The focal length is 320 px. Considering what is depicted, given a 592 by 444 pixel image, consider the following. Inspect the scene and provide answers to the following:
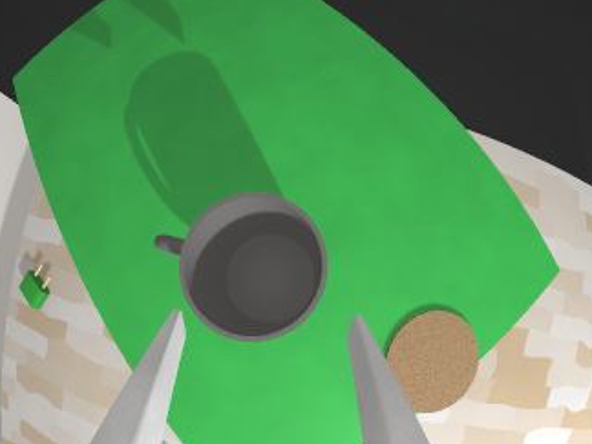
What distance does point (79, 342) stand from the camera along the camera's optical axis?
0.251 meters

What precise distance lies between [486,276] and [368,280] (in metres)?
0.117

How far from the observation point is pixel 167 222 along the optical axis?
0.277 meters

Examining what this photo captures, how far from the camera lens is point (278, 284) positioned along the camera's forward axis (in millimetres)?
258

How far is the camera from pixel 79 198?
28.6cm

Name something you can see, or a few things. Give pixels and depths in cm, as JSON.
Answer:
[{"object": "mug", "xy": [253, 267], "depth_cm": 26.1}, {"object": "coaster", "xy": [433, 360], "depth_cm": 24.0}, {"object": "charger", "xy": [35, 287], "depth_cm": 24.7}]

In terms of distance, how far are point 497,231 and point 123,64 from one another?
17.81 inches

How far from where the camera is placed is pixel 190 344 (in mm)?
250

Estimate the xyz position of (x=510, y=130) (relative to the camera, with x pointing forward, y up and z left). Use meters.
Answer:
(1.130, 0.411, -0.907)

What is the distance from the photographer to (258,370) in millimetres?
245

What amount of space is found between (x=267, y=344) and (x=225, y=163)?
0.540 feet

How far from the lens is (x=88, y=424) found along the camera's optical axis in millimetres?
230

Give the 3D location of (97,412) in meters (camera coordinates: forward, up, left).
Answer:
(0.234, -0.183, 0.194)

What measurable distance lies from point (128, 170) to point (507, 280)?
38.3 cm

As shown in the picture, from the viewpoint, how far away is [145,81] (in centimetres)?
31.8
